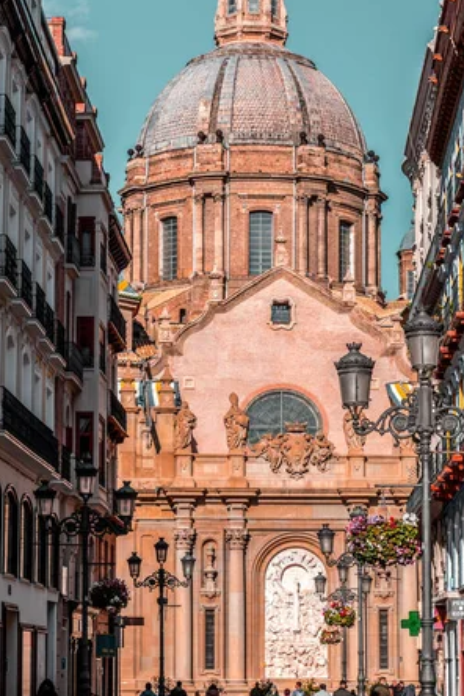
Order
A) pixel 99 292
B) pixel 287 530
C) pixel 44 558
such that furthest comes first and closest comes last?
1. pixel 287 530
2. pixel 99 292
3. pixel 44 558

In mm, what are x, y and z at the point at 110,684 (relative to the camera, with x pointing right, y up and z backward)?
(-4055, -11225, -63406)

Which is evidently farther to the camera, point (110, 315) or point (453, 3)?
point (110, 315)

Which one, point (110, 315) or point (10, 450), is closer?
point (10, 450)

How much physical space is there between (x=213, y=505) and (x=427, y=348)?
56.3 meters

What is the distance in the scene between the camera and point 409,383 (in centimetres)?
7796

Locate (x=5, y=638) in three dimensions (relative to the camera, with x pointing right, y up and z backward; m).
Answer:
(-5.01, -6.43, -41.98)

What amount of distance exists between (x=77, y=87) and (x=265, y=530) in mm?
28620

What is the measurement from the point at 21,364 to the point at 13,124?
6.06m

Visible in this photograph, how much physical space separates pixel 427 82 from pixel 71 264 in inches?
446

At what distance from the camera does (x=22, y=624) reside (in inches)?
1710

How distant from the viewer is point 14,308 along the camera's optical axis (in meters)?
42.1

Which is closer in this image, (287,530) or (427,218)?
(427,218)

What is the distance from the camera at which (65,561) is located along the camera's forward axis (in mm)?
52528

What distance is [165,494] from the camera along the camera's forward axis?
79.0 metres

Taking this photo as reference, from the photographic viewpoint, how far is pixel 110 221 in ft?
201

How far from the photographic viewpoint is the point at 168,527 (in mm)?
79322

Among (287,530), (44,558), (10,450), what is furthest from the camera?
(287,530)

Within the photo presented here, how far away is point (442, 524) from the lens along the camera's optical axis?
52.7 m

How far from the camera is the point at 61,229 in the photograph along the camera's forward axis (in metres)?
51.7

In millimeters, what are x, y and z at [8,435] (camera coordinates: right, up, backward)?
(-4600, -1791, -39039)

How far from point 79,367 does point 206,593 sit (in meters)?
26.0

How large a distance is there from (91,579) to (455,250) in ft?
61.0
